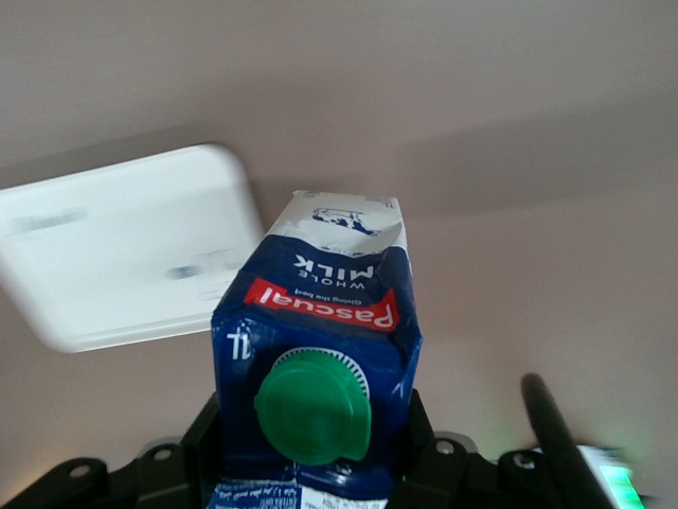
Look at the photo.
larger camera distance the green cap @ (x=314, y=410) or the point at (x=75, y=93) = point at (x=75, y=93)
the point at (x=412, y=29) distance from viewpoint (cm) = 36.1
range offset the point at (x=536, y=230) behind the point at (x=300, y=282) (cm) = 28.8
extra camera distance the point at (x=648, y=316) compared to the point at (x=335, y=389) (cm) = 38.8
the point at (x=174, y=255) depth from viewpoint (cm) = 47.2
